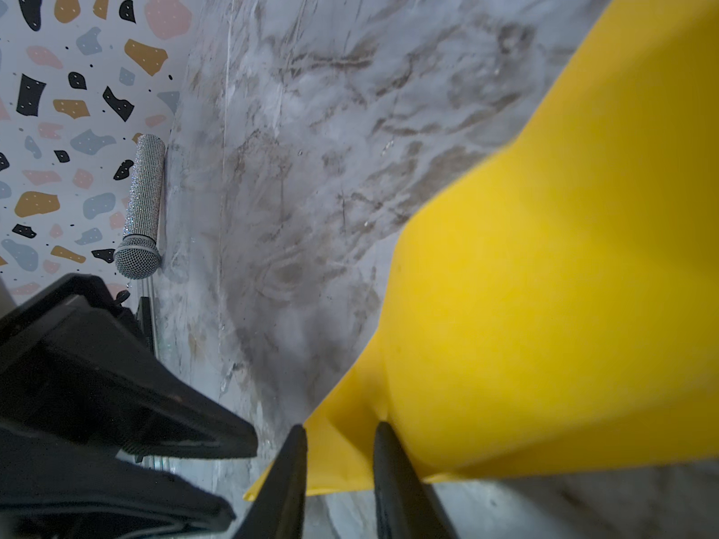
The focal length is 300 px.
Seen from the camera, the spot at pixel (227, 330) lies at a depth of twenty centimetres.
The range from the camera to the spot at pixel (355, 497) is ten centimetres.
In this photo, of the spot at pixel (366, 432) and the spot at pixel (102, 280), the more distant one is the spot at pixel (102, 280).
